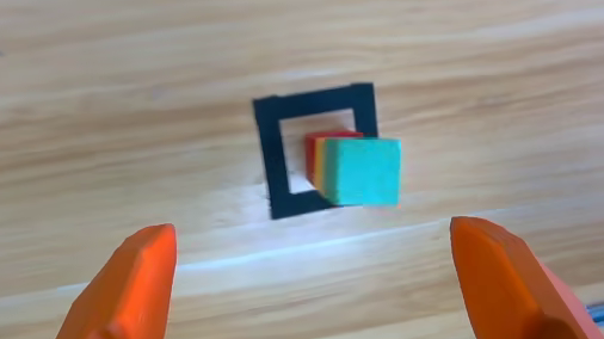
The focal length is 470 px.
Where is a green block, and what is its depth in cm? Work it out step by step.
Pixel: (373, 185)
Edges: (361, 139), (361, 204)
Size in pixels = 204 - 139 = 65 px
Actual size ≈ 4.3 cm
Distance = focal length · actual size / size in pixels = 470 · 4.3 / 65 = 31.1 cm
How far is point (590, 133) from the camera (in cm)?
42.3
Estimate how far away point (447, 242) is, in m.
0.430
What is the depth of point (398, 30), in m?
0.386
